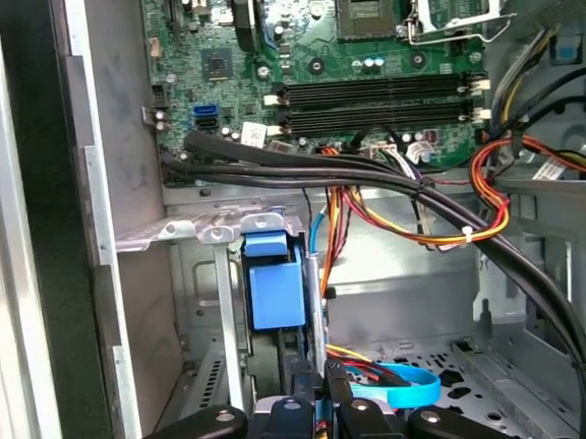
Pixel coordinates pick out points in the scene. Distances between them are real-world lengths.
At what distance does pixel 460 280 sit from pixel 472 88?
5.99 inches

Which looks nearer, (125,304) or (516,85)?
(125,304)

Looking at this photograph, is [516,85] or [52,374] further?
[516,85]

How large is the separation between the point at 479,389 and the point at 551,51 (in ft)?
0.84

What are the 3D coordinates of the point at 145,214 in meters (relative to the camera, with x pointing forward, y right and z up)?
(0.268, -0.098, 0.003)

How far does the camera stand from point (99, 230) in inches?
5.89

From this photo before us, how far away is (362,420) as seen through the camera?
0.10m

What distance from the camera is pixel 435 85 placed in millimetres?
293

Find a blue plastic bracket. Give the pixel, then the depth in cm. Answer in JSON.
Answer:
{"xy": [276, 293], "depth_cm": 16.5}

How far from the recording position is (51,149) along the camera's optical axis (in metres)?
0.14

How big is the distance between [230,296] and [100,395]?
0.197 feet

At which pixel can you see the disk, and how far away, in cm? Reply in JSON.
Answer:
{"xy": [315, 310], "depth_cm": 17.8}

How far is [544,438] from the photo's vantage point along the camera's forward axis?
209mm

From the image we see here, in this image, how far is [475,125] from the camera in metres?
0.30

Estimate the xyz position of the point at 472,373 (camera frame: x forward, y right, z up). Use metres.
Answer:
(0.288, 0.130, -0.111)

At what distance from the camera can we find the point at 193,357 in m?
0.32

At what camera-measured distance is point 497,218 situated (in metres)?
0.23

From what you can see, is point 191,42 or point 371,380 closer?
point 371,380

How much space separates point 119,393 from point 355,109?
231mm
